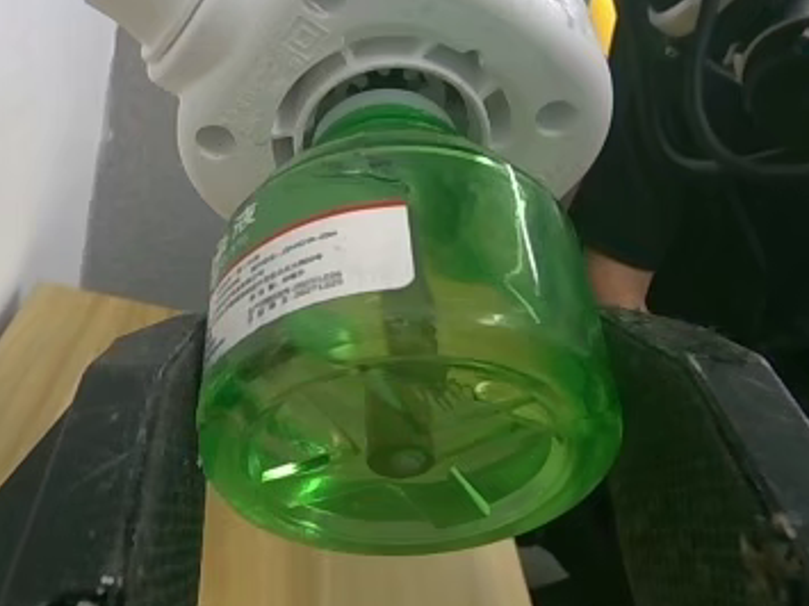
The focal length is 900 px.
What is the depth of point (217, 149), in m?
0.126
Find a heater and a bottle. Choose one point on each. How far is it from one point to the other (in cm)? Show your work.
Heater: at (374, 1), depth ≈ 10.9 cm
Bottle: at (406, 390), depth ≈ 8.1 cm
Offset in the image plane ≈ 4.4 cm
Depth offset = 10.9 − 8.1 = 2.8 cm
Distance = √(offset in the image plane² + depth offset²) = √(4.4² + 2.8²) = 5.2 cm
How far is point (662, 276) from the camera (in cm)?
89.8
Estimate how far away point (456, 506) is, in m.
0.095
